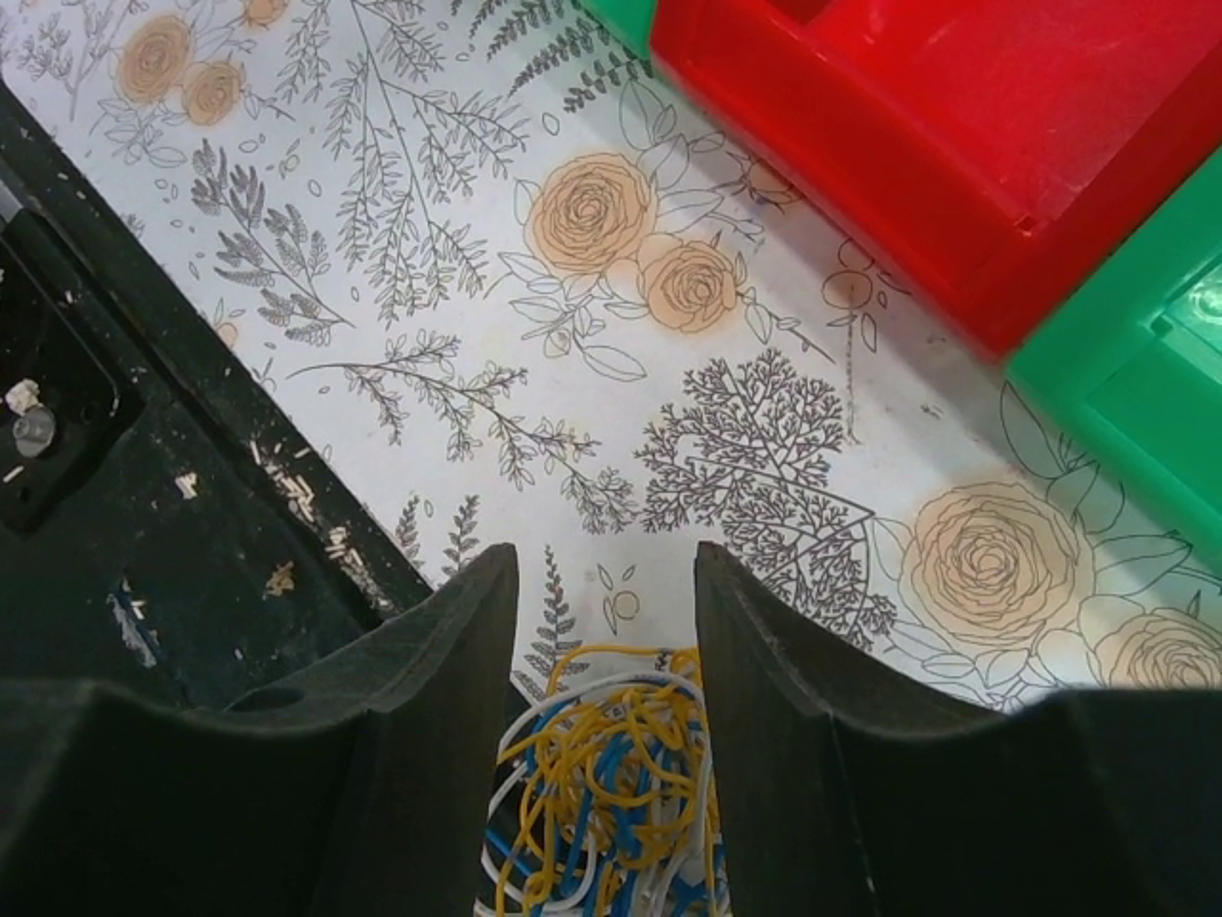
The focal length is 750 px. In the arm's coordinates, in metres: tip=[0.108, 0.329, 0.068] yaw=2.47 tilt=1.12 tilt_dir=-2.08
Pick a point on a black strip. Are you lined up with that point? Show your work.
Black strip: at (115, 537)
Going straight down, the gripper lands at: (671, 582)
Offset right in the picture ≈ -0.205 m
Offset up in the picture ≈ 0.020 m
Picture right, in the arm's axes = (cos(yaw), sin(yaw)) = (cos(2.47), sin(2.47)) = (-0.783, 0.622)
Picture up, in the arm's axes = (-sin(yaw), cos(yaw)) = (-0.622, -0.783)
Move = offset right × picture right + offset up × picture up = -0.205 × (-0.783, 0.622) + 0.020 × (-0.622, -0.783) = (0.148, -0.143) m
New position = tip + move = (0.108, 0.329) + (0.148, -0.143) = (0.256, 0.186) m
Length of the move = √(0.148² + (-0.143)²) = 0.206 m
Lined up (within 0.02 m)? 0.206 ≥ 0.02, so no
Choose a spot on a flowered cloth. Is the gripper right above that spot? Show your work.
Flowered cloth: at (764, 440)
Going straight down, the gripper lands at: (671, 582)
Offset right in the picture ≈ 0.026 m
Offset up in the picture ≈ 0.037 m
Picture right, in the arm's axes = (cos(yaw), sin(yaw)) = (cos(2.47), sin(2.47)) = (-0.783, 0.622)
Picture up, in the arm's axes = (-sin(yaw), cos(yaw)) = (-0.622, -0.783)
Move = offset right × picture right + offset up × picture up = 0.026 × (-0.783, 0.622) + 0.037 × (-0.622, -0.783) = (-0.043, -0.013) m
New position = tip + move = (0.108, 0.329) + (-0.043, -0.013) = (0.065, 0.316) m
Length of the move = √((-0.043)² + (-0.013)²) = 0.045 m
Lined up (within 0.02 m)? 0.045 ≥ 0.02, so no
